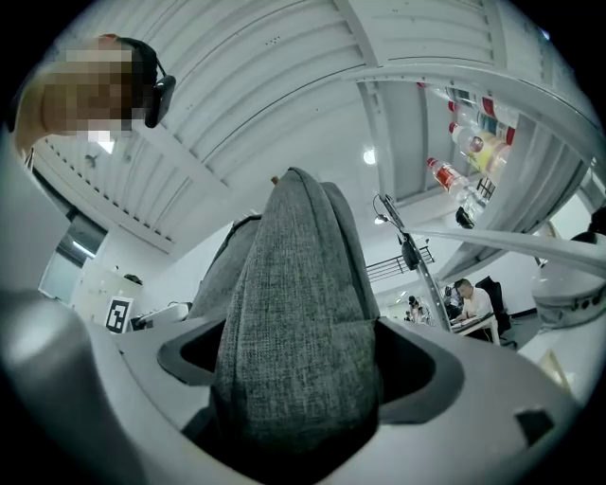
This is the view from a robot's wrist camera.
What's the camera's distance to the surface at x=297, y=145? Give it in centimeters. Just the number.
123.0
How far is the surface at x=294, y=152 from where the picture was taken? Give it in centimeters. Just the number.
127.6
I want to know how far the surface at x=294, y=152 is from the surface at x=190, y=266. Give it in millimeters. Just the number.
2775
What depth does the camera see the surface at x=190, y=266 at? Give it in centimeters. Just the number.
240.7
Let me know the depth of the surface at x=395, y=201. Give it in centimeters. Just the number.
63.7
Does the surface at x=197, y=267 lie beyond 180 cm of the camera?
yes
